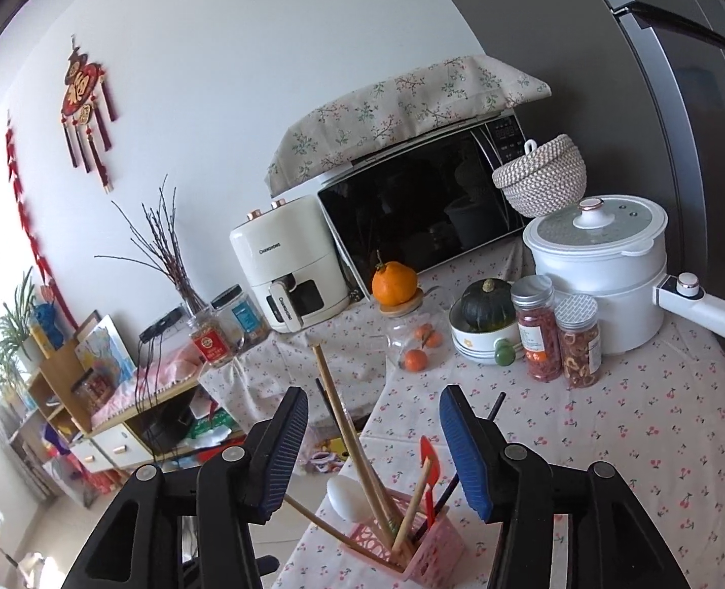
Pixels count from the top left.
the holder at pixel (414,545) camera range: 200 mm.
camera-to-spot at (497,414) distance: 377 mm.
greater camera distance (the spot at (431,123), the spot at (400,219)): The spot at (400,219).
distance from camera to the spot at (410,242): 618 mm.
the spot at (492,396) distance from lens: 412 mm.
dist the spot at (410,242) to the holder at pixel (414,545): 529 mm.
sensor-to-spot at (348,107) distance: 505 mm.
